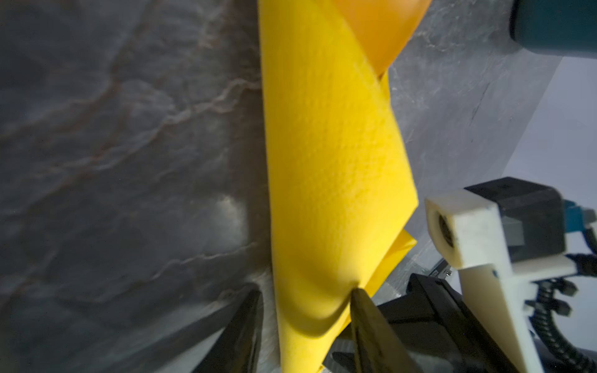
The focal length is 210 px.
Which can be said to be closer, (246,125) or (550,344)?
(246,125)

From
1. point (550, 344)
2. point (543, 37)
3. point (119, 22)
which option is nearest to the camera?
point (119, 22)

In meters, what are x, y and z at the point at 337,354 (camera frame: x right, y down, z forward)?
(0.023, 0.102, 0.134)

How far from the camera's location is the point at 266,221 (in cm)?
8.3

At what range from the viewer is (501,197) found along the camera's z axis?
3.85 inches

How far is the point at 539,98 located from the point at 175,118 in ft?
1.862

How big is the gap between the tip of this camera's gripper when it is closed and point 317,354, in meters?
0.036

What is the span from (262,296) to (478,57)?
200 millimetres

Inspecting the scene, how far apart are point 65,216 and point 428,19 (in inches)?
5.73

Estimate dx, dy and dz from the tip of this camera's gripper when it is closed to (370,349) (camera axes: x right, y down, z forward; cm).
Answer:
(2.3, 0.1, -2.4)

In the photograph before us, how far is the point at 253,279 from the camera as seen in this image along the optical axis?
9.2cm

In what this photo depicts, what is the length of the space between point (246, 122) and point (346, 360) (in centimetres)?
14.7

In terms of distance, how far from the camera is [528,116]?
0.363 m

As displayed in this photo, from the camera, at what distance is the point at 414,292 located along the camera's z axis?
0.147 metres

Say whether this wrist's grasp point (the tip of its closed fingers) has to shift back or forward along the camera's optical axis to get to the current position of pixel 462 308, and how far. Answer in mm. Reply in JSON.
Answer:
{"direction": "forward", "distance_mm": 43}

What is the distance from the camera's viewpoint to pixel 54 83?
39 millimetres

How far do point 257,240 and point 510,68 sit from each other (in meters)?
0.277

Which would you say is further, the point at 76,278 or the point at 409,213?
the point at 409,213

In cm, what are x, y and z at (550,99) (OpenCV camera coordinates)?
(45.9, -14.6, 38.8)

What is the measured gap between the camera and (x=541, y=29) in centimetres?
14.3

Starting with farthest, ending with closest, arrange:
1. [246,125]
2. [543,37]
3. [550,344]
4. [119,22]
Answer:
[543,37]
[550,344]
[246,125]
[119,22]

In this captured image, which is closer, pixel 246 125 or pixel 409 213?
pixel 246 125

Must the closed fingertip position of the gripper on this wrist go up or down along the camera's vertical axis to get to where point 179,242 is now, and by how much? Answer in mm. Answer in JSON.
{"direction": "up", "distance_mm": 34}

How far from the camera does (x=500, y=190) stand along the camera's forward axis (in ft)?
0.342

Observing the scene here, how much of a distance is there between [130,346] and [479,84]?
25.1 centimetres

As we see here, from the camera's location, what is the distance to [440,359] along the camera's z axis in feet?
0.347

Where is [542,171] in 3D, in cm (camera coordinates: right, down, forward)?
(48.5, -2.3, 42.4)
